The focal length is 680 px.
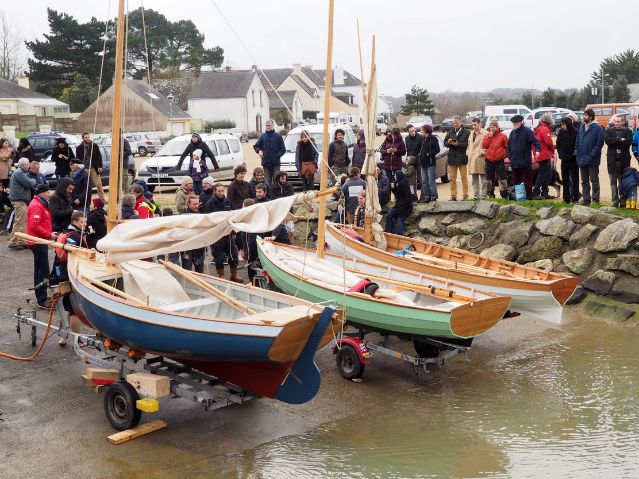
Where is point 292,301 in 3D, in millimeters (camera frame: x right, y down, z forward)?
(-327, 757, 8285)

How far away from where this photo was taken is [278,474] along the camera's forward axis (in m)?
6.77

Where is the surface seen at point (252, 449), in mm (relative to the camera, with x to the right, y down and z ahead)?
(-718, 2259, 7254)

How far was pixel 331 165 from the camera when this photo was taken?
1762 cm

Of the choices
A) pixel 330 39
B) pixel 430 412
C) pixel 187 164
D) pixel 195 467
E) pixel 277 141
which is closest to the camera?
pixel 195 467

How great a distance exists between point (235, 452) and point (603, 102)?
55459mm

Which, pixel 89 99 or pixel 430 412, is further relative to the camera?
pixel 89 99

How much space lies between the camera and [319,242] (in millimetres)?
11243

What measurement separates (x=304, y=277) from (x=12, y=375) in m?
4.25

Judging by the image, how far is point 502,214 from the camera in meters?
14.4

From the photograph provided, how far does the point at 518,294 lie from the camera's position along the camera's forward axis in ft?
31.9

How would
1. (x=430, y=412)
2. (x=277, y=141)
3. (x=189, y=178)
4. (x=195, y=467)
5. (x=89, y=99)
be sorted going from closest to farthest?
(x=195, y=467) → (x=430, y=412) → (x=189, y=178) → (x=277, y=141) → (x=89, y=99)

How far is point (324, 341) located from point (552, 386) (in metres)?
3.36

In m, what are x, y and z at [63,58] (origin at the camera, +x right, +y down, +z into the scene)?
(-22.52, -15.90, 59.69)

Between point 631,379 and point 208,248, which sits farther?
point 208,248

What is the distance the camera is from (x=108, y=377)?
794cm

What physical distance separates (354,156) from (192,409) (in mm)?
10304

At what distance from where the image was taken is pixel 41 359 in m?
9.90

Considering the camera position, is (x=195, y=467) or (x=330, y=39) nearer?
(x=195, y=467)

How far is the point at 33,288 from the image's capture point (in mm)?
11139

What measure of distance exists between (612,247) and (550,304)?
3385 mm

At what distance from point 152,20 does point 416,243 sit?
6626 centimetres

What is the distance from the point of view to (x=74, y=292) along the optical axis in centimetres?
911
